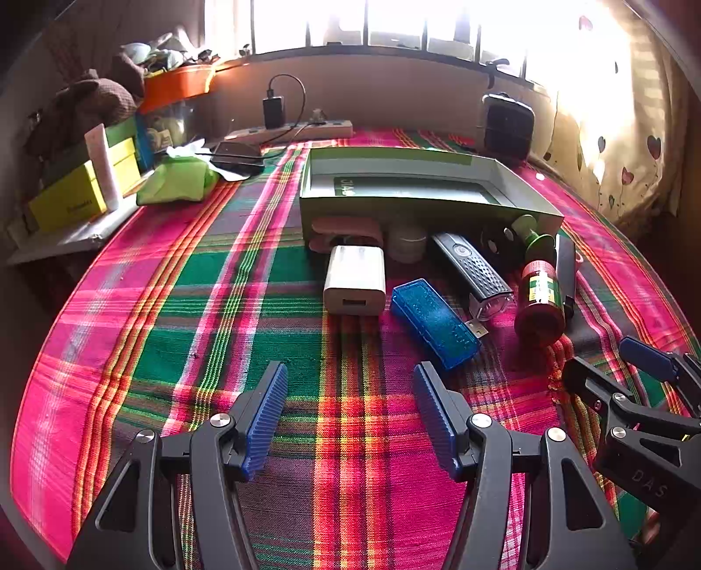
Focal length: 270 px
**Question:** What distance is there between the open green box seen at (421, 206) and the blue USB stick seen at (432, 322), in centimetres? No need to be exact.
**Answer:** about 9 cm

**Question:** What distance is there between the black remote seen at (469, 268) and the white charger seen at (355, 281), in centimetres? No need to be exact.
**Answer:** about 7 cm

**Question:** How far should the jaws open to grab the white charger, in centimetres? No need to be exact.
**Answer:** about 3 cm

